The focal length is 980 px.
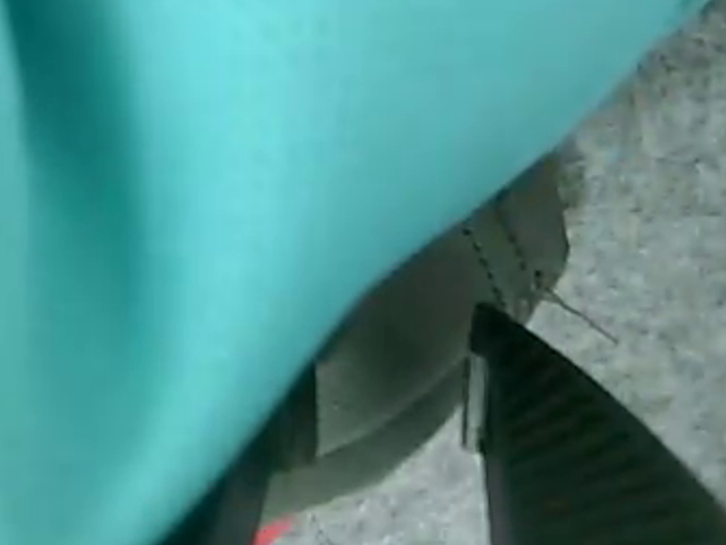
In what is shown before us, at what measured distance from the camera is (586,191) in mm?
164

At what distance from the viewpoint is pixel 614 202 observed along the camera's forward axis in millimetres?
166

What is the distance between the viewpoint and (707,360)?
18.6 cm

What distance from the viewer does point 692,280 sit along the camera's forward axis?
17.6cm

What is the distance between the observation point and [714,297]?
0.178m

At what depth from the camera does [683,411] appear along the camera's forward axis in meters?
0.192

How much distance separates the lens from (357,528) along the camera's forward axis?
196mm

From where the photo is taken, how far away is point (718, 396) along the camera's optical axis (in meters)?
0.191

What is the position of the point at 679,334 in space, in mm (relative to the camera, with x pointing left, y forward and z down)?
(-58, 182, 11)

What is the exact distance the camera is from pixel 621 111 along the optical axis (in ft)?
0.513
